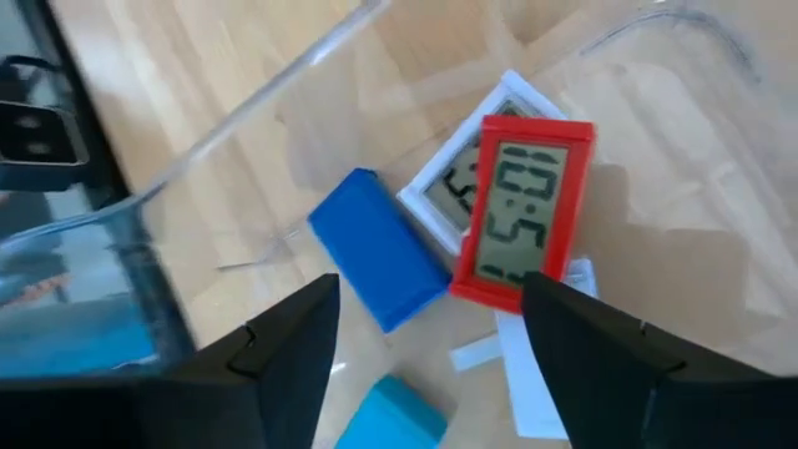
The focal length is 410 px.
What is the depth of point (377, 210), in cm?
16.7
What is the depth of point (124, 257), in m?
0.262
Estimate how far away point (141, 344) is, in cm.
25.7
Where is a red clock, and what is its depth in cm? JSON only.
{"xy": [536, 150], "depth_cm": 12.7}
